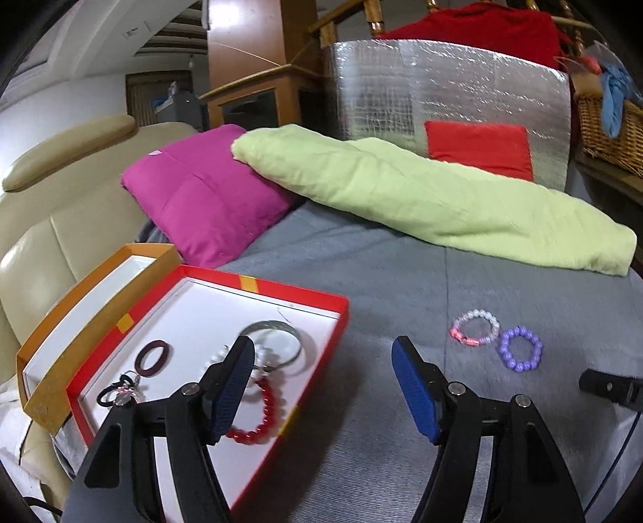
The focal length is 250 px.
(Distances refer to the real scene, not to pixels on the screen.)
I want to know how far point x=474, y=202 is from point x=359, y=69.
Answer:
77.4 cm
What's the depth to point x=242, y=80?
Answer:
65.5 cm
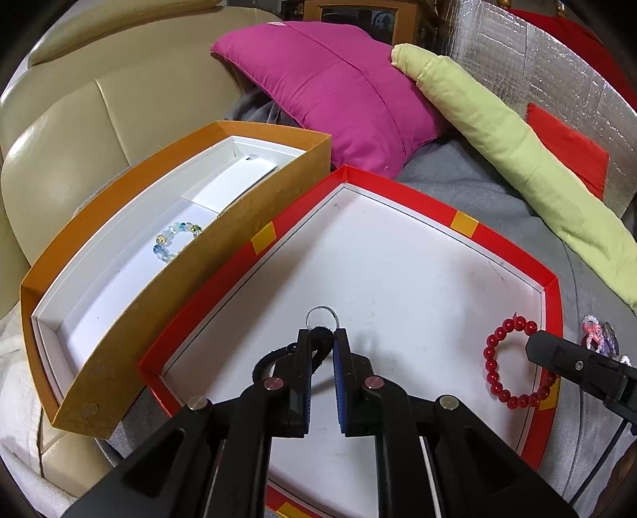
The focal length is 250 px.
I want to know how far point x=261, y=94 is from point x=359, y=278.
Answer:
37.1 cm
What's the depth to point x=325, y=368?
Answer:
14.6 cm
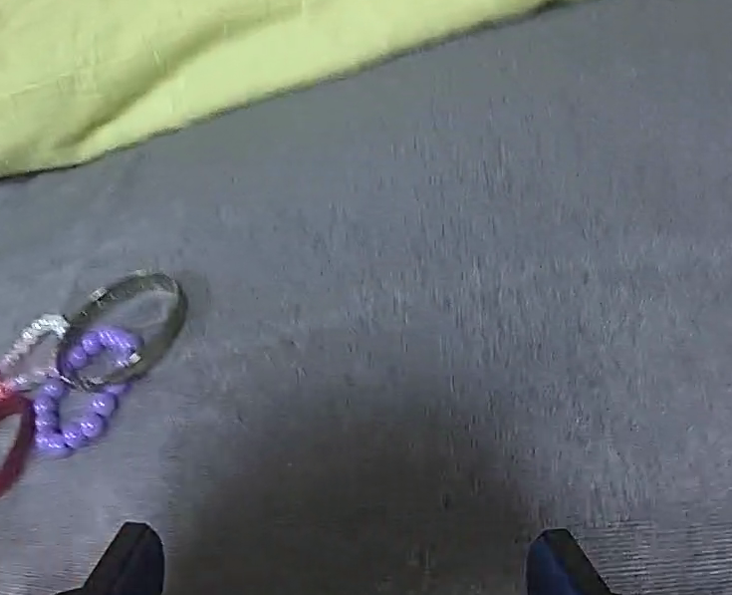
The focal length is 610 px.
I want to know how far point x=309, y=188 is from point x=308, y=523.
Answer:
15.0 cm
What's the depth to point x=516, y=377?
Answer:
16.5 cm
